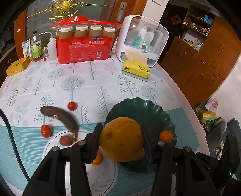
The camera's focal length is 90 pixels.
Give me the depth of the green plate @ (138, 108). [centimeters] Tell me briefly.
Looks like 31.3 cm.
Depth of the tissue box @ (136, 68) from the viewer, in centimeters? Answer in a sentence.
It's roughly 39.9 cm from the lens.
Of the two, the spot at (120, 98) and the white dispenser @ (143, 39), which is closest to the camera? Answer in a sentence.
The nearer one is the spot at (120, 98).
